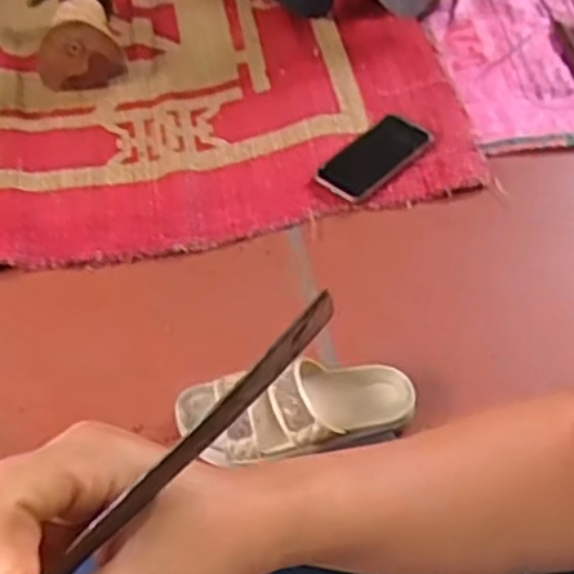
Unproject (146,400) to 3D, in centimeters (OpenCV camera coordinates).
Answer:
(-14.6, 11.9, 79.0)

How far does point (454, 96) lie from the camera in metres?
1.08

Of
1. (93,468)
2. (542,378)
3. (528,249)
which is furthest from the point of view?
(528,249)

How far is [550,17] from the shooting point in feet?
3.81

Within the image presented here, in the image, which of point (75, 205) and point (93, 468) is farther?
point (75, 205)

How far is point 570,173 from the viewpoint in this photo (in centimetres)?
97.5

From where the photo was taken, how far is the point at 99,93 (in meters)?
1.09

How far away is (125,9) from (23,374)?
0.63 meters

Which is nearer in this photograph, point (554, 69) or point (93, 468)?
point (93, 468)

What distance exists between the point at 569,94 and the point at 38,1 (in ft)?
2.41

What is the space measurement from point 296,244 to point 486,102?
342 millimetres

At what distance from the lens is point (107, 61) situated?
1.07m

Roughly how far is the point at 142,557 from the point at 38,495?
4.2 centimetres

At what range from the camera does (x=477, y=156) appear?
989 millimetres

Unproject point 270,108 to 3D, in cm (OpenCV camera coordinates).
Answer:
(-2.3, -22.7, 106.6)

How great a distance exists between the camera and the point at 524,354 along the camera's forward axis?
81.5cm

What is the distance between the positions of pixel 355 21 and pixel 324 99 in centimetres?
15.1

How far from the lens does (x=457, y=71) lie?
1.10 metres

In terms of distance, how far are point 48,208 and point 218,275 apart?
232 mm

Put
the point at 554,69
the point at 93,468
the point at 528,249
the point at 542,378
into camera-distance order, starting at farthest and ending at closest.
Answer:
the point at 554,69 > the point at 528,249 > the point at 542,378 > the point at 93,468

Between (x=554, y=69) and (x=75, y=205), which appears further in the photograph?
(x=554, y=69)

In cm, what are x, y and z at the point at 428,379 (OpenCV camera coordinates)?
(14.6, 9.8, 79.0)

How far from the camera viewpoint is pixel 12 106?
1.10 metres
